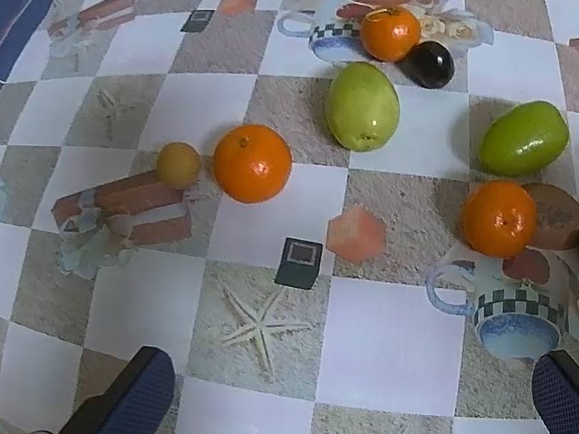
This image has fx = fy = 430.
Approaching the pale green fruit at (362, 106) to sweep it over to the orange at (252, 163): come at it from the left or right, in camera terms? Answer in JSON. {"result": "right"}
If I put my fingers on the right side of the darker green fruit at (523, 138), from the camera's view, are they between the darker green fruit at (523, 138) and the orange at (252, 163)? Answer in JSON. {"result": "no"}
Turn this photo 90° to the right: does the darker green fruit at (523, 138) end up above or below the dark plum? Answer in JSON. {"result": "below"}
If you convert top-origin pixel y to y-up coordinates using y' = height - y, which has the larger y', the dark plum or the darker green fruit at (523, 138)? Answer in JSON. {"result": "the dark plum"}
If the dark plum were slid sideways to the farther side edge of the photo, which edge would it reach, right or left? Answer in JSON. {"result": "left"}
